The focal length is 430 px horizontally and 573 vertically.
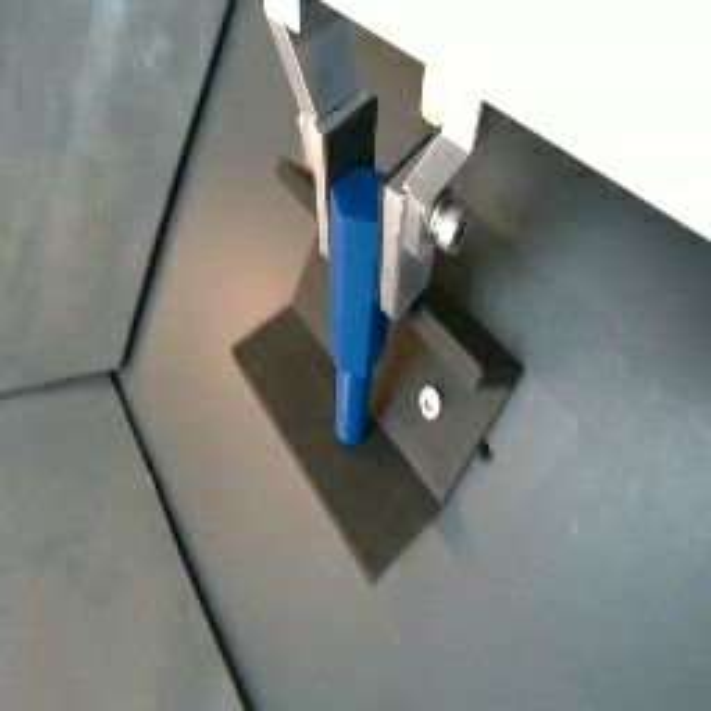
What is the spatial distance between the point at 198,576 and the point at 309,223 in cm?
21.1

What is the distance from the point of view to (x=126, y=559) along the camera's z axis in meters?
0.321

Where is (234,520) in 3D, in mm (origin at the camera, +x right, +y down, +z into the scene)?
(-77, 84, 293)

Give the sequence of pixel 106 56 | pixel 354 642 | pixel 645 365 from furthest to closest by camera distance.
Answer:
pixel 106 56 → pixel 354 642 → pixel 645 365

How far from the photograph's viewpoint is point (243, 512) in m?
0.288

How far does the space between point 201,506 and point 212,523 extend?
0.015m

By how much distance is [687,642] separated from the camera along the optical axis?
0.145 metres

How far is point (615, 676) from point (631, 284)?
0.354 ft

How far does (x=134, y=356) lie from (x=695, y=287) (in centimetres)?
38.8

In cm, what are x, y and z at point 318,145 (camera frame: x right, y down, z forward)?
(-0.9, -4.7, 12.8)

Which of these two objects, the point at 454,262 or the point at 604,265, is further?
the point at 454,262

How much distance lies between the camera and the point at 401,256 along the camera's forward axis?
0.120m

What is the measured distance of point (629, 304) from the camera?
0.156 meters

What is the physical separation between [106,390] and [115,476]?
0.231ft

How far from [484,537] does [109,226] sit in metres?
0.324

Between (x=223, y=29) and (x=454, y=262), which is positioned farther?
(x=223, y=29)

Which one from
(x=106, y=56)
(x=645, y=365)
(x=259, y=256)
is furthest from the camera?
(x=106, y=56)

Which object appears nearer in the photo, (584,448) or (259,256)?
(584,448)

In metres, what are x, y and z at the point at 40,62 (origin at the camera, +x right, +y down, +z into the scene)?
(-0.219, -0.157, 0.306)

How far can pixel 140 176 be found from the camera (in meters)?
0.331

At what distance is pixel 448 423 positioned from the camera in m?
0.191

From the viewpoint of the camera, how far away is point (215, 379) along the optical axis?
0.309 metres

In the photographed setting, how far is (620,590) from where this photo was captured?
0.157 metres
